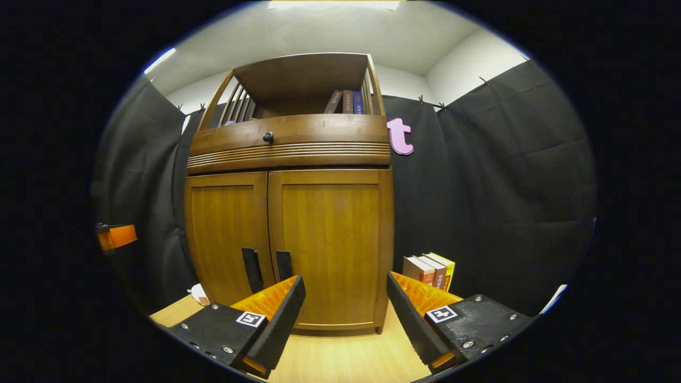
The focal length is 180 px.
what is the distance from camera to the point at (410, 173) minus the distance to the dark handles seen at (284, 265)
~67.9 cm.
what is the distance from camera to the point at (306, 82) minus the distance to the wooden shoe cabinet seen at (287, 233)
~30.7 cm.
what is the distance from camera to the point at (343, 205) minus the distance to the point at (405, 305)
~28.2 cm.
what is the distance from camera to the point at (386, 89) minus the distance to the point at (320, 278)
~113.4 cm.
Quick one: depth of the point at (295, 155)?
~36.6 cm.
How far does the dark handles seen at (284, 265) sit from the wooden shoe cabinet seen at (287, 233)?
~8.6 cm.
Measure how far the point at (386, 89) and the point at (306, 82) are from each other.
~126.8 cm.
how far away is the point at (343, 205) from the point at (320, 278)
~20.8 cm.
